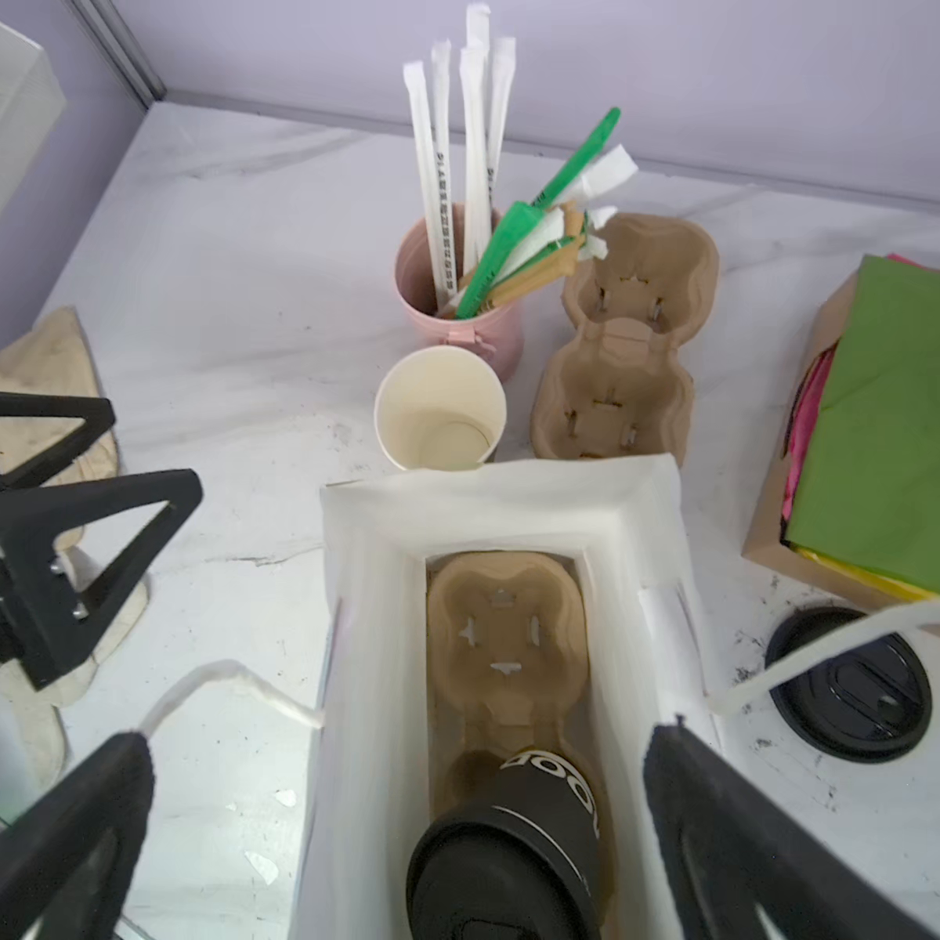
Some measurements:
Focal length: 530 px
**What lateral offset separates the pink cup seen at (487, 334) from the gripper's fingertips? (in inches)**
Right 3 inches.

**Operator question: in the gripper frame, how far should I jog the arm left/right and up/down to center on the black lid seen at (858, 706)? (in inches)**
Right 12 inches, down 8 inches.

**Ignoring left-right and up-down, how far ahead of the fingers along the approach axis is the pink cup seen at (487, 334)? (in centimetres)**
31 centimetres.

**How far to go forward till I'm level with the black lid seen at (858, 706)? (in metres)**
0.16 metres.

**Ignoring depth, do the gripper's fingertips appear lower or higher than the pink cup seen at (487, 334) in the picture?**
Lower.

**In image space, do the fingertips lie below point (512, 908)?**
No.

